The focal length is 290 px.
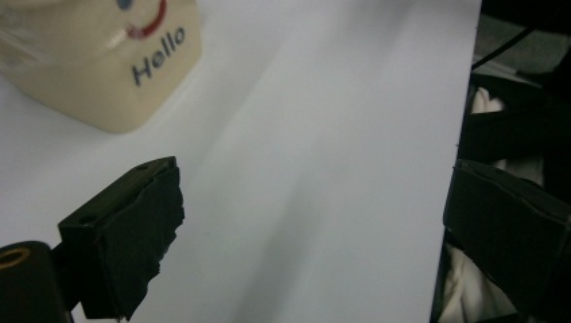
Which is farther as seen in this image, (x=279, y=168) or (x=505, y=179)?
(x=279, y=168)

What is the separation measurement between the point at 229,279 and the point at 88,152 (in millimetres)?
166

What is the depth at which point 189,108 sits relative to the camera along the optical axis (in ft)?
0.935

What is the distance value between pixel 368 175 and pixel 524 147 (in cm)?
14.7

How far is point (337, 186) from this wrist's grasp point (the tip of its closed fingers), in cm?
15.0

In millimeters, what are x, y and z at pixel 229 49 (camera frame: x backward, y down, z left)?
(-327, -126, 63)

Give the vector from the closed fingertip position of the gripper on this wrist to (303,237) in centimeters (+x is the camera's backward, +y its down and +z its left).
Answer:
(-12.2, 5.3, -0.5)

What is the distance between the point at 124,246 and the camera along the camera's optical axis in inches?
2.64

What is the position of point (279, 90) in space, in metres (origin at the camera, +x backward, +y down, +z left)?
(-0.304, -0.074, 0.006)

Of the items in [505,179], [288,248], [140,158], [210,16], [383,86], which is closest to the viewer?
[505,179]

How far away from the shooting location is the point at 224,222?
23.5cm

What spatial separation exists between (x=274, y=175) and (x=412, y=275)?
138mm

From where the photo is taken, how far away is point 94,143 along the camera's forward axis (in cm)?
25.9

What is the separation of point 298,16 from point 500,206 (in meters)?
0.350

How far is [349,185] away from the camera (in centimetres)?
26.0

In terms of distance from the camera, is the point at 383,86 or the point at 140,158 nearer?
the point at 140,158

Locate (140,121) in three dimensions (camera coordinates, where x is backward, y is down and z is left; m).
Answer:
(-0.266, -0.037, 0.132)

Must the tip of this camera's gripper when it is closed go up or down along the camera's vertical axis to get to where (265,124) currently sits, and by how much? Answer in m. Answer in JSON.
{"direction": "up", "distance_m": 0.044}

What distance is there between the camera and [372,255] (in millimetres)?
233

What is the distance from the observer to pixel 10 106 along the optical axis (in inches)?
10.61

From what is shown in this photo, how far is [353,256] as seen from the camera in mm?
231

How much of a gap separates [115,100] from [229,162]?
10.3cm

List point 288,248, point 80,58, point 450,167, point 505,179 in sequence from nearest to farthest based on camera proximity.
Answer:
point 505,179
point 80,58
point 288,248
point 450,167

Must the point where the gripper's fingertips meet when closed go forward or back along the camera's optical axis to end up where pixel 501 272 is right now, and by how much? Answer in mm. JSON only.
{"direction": "back", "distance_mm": 42}

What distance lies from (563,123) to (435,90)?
11.3 centimetres

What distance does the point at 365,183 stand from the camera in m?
0.262
